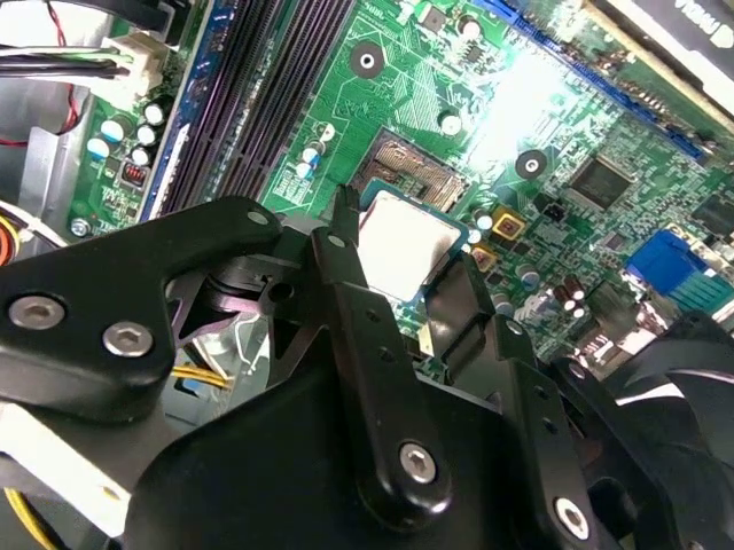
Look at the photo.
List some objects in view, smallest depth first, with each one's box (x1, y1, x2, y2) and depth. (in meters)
white power connector: [91, 32, 169, 110]; 0.141 m
green computer motherboard: [261, 0, 734, 308]; 0.180 m
green computer motherboard: [69, 0, 209, 236]; 0.186 m

